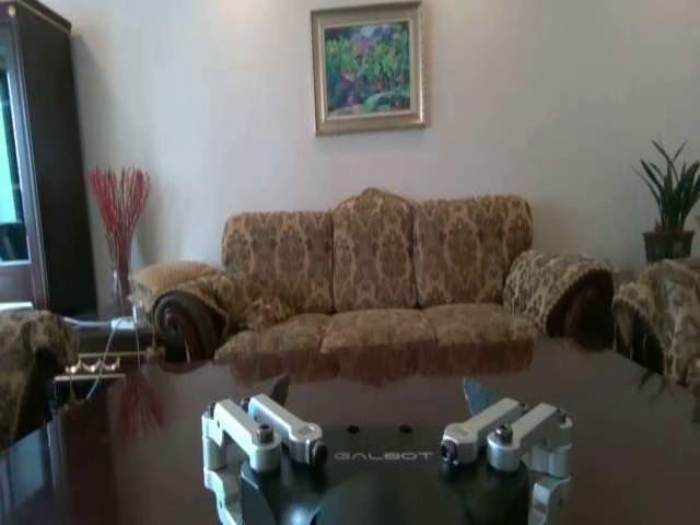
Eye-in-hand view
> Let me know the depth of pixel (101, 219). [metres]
2.8
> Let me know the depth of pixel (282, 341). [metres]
1.8
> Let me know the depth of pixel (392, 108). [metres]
2.6
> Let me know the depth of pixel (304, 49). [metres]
2.6
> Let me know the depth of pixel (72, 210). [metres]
2.6
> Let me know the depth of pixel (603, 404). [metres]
0.9
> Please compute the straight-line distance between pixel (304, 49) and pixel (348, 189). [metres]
0.8
